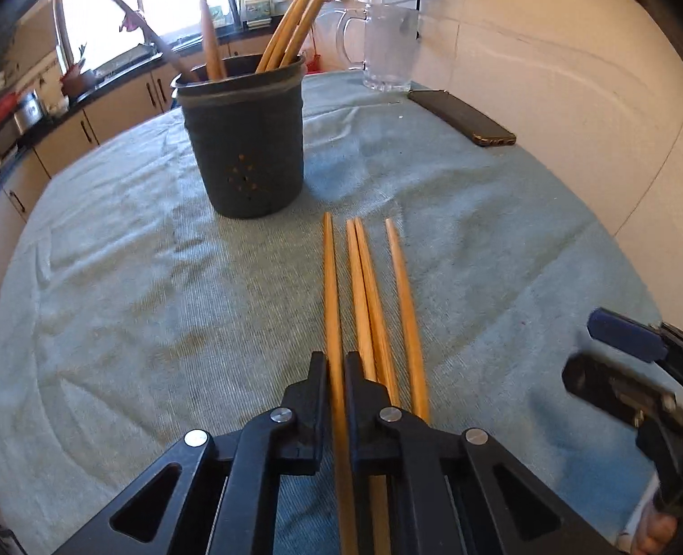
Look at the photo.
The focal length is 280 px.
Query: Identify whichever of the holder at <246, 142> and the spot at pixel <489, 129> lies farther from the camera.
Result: the spot at pixel <489, 129>
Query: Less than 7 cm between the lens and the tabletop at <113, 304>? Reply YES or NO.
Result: NO
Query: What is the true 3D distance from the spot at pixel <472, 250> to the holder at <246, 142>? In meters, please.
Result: ~0.156 m
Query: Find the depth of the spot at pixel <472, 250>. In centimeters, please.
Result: ~17.1 cm
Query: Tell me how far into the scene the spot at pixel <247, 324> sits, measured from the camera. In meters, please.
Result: ~0.138 m
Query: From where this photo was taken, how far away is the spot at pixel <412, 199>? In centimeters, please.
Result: ~19.7 cm
